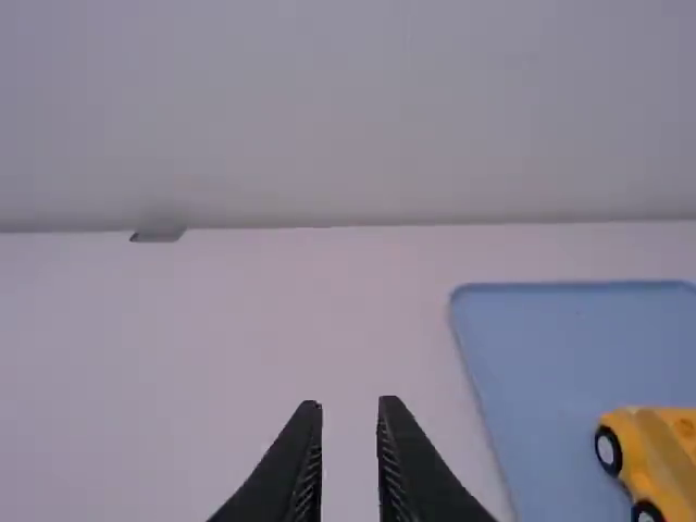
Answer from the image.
Q: How far must the end effector travel sideways and vertically to aim directly at the yellow car seen at column 659, row 462?
A: 17.4 centimetres to the right / 13.1 centimetres down
Q: Robot, how far forward along the approach axis is the yellow car seen at column 659, row 462 from your fingertips?
A: around 9.7 centimetres
